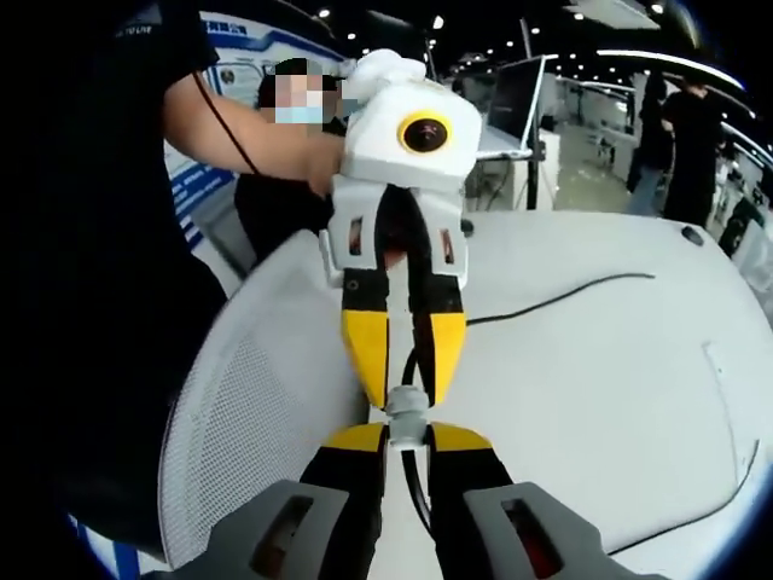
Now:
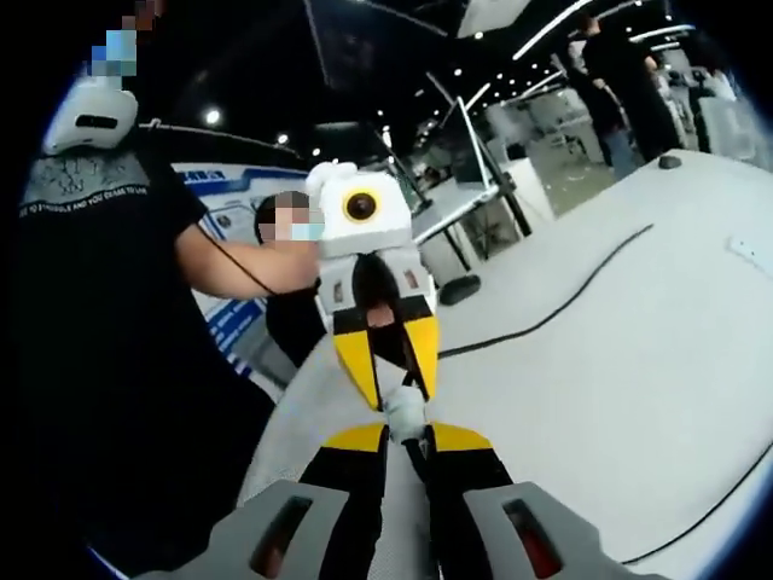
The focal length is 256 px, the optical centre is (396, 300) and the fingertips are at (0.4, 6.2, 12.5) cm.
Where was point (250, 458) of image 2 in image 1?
[190, 366]
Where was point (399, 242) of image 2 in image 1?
[447, 189]
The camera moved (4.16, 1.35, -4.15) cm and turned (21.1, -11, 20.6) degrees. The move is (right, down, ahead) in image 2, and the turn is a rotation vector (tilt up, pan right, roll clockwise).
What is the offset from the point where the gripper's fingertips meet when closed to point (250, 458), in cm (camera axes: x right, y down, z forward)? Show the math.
Same point in image 1: (190, 366)
Lens distortion: too large to triangulate
Depth ≈ 20.4 cm
Right of the camera ≈ -15.8 cm
Down from the camera ≈ 17.0 cm
Offset = (right, down, depth) - fingertips = (-15.8, 17.0, 20.4) - (0.4, 6.2, 12.5) = (-16.2, 10.8, 7.9) cm
Would the fingertips close on that exact spot? no
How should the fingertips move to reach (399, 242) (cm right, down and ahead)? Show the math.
Same point in image 1: (447, 189)
Lens distortion: small
With the camera's turn undone = (447, 189) rotated by (-21.1, 11, -20.6) degrees = (468, 267)
Parallax in x = 468 - 399 = 69 px
Pixels from centre = 468 - 396 = 72 px
Depth = (focal length * move right - pixels from centre * move ahead) / parallax = (256 * 4.16 - 72 * (-4.15)) / 69 = (1064.96 - (-298.8)) / 69 = 1363.76 / 69 = 19.8 cm
Right of the camera = (x - centre x) * depth / focal length = (399 - 396) * 19.8 / 256 = 0.2 cm
Down from the camera = (y - centre y) * depth / focal length = (242 - 300) * 19.8 / 256 = -4.5 cm
Offset = (right, down, depth) - fingertips = (0.2, -4.5, 19.8) - (0.4, 6.2, 12.5) = (-0.2, -10.7, 7.3) cm
Would the fingertips close on that exact spot? no
